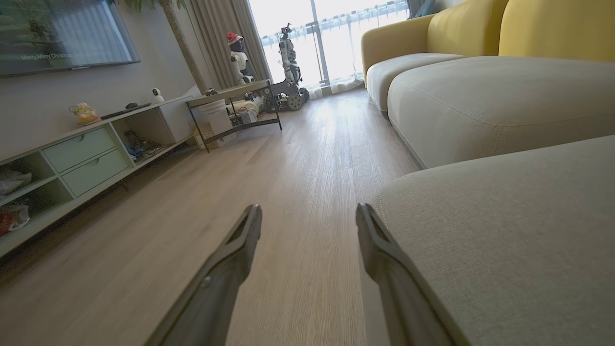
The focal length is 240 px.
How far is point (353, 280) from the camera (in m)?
0.61
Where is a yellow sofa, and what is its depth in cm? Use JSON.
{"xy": [461, 33], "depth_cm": 153.3}
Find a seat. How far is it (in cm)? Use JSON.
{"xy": [504, 230], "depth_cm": 20.6}
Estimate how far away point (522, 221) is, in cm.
20.8
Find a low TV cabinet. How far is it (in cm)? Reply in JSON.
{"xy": [86, 154], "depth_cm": 134.6}
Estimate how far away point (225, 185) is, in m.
1.38
